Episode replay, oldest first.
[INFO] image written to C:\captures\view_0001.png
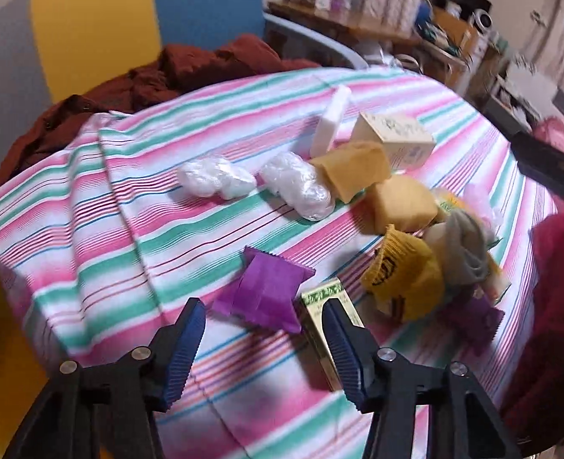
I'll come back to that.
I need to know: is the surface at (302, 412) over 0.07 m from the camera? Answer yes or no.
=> Yes
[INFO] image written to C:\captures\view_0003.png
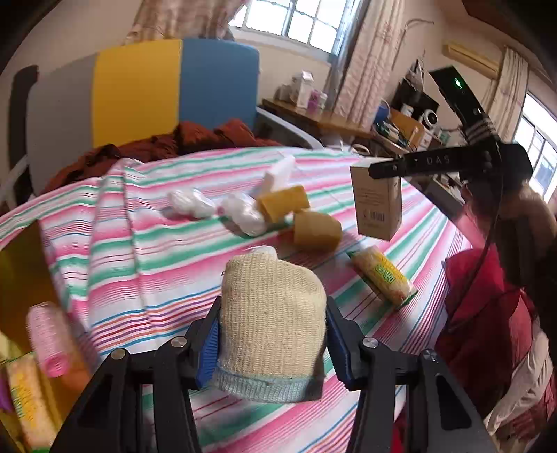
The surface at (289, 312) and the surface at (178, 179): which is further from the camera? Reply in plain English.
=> The farther one is the surface at (178, 179).
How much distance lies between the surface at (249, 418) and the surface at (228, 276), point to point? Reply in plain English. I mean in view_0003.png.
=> Roughly 0.123 m.
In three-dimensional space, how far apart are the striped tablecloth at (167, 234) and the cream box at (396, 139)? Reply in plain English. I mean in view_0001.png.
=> ~0.247 m
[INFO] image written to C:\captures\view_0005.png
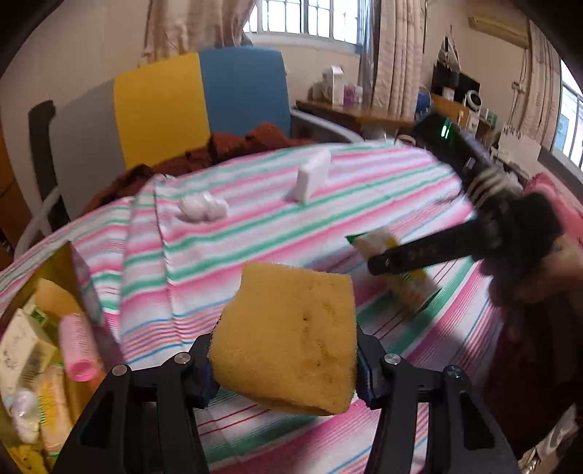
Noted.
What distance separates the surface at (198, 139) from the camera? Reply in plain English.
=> Around 0.772 m.
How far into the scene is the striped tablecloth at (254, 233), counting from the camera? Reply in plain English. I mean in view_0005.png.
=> 0.279 m or so.
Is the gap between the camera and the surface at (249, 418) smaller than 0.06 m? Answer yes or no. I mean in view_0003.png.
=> No
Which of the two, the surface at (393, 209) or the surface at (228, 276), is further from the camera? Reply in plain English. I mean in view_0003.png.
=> It's the surface at (393, 209).
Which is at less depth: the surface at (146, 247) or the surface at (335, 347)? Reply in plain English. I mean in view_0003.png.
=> It looks like the surface at (335, 347) is nearer.
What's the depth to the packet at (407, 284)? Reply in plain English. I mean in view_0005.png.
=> Its depth is about 0.186 m.
